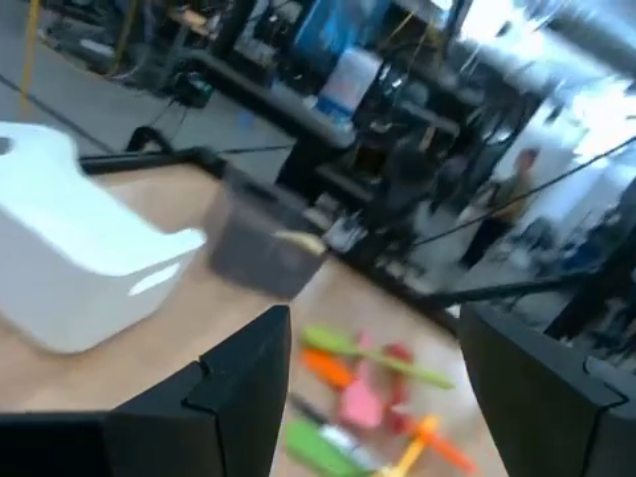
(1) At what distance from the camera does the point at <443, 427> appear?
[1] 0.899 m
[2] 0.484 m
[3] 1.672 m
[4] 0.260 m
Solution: [2] 0.484 m
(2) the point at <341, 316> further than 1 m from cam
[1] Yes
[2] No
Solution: [2] No
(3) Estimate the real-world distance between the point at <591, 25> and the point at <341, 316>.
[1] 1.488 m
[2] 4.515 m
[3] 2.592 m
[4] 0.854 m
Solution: [2] 4.515 m
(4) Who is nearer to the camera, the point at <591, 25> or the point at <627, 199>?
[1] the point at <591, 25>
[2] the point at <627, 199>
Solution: [1] the point at <591, 25>
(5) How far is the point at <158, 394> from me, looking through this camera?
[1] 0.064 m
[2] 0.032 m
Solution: [1] 0.064 m
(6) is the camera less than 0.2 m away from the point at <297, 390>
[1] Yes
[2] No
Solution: [2] No
